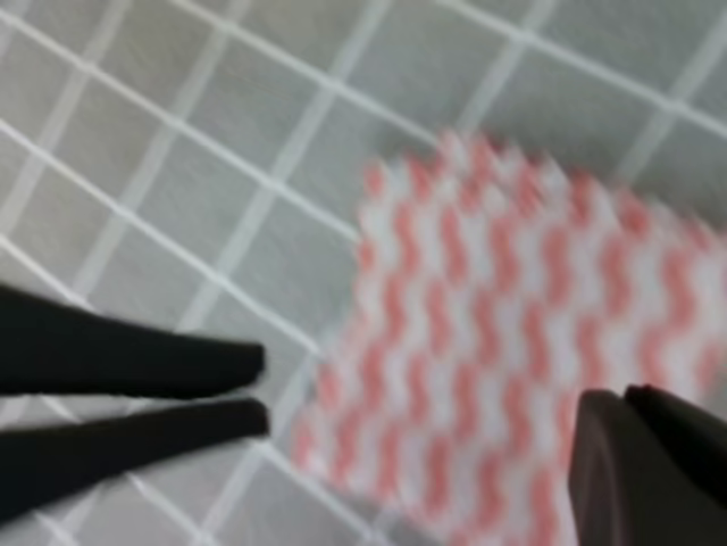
Q1. Quick one: the point at 698,166 nearer the lens than the point at 215,267?
A1. yep

Q2. Which is closer to where the photo was taken from, the point at 544,224 or the point at 219,304?
A2. the point at 544,224

Q3. How far does the point at 251,486 lie from the point of view of this shot?
A3. 228 mm

Q4. At what distance from the camera does the point at 239,204 appear?
A4. 231 mm

Q5. What distance separates the point at 367,89 from the camera?
A5. 214 mm

Q6. If I drew a straight line from the point at 698,166 to the point at 215,267, how long would it be?
A6. 148 mm

